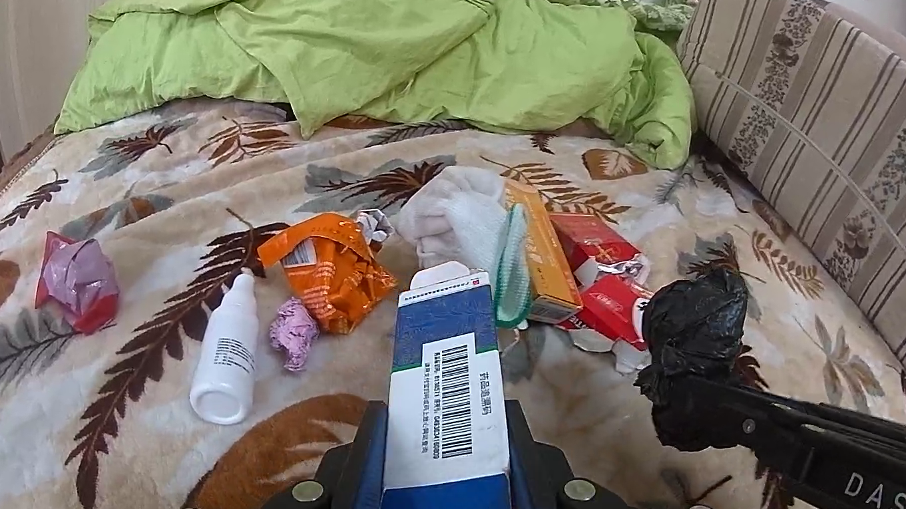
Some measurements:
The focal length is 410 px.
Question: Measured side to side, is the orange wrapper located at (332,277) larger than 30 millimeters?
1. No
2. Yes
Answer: 2. Yes

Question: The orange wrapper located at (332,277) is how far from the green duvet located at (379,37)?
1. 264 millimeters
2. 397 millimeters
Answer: 2. 397 millimeters

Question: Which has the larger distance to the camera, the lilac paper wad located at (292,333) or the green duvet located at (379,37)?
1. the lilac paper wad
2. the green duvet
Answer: 2. the green duvet

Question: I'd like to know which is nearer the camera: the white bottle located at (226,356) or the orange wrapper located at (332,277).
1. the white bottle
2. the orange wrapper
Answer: 1. the white bottle

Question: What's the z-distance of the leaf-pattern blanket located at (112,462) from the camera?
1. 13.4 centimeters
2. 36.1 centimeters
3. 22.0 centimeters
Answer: 1. 13.4 centimeters

